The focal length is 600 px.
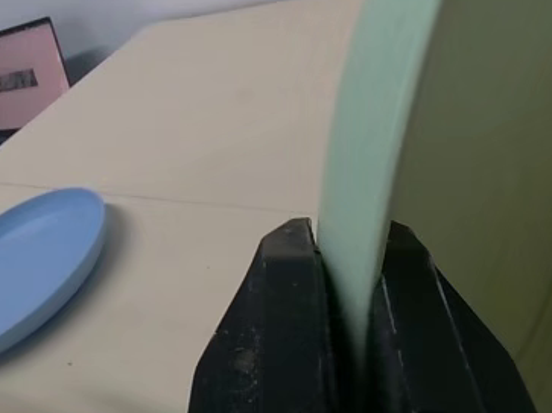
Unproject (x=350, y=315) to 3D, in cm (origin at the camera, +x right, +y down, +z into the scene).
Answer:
(0.9, 1.3, 7.2)

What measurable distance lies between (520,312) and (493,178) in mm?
45

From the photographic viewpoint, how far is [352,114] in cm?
7.3

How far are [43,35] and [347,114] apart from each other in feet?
3.367

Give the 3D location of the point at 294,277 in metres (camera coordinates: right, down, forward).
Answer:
(0.002, 0.008, 0.071)

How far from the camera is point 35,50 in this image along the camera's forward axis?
1007mm

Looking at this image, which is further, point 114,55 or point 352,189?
point 114,55

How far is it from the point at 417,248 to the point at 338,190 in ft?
0.040

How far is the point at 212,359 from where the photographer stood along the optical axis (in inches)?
2.59

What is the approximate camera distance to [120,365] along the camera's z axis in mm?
357

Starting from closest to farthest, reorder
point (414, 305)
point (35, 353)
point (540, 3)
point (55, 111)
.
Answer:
point (414, 305) → point (540, 3) → point (35, 353) → point (55, 111)

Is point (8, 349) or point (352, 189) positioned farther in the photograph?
point (8, 349)

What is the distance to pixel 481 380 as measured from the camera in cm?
6.4

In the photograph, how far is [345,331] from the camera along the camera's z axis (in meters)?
0.073

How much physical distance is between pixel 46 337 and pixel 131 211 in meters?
0.122

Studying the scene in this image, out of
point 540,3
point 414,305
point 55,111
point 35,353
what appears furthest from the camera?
point 55,111

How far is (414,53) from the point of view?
0.063 meters

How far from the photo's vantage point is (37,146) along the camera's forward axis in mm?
705

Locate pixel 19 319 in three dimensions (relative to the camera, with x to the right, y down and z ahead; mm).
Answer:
(-182, 80, 428)

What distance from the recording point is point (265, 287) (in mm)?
70

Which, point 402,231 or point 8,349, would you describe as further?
point 8,349

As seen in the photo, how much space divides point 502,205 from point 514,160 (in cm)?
1.1

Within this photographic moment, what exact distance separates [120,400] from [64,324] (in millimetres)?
95
